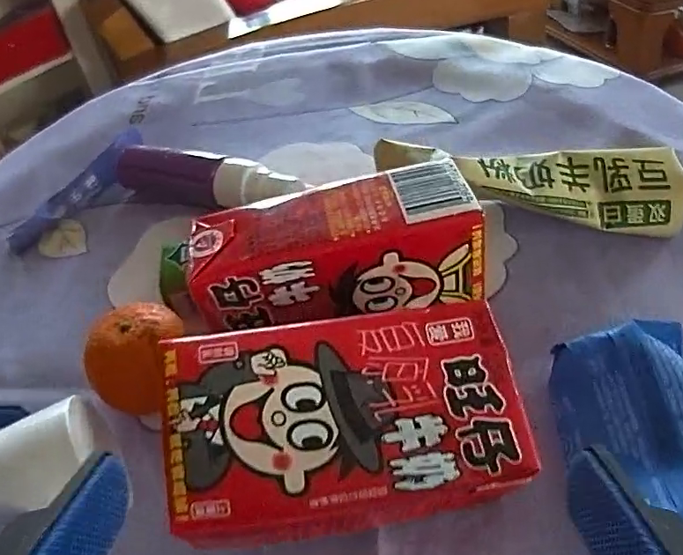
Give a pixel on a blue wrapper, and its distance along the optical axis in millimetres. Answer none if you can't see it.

(655, 423), 129 millimeters

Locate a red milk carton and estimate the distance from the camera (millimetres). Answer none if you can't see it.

(348, 423), 123 millimeters

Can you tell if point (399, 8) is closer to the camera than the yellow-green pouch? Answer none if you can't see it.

Nope.

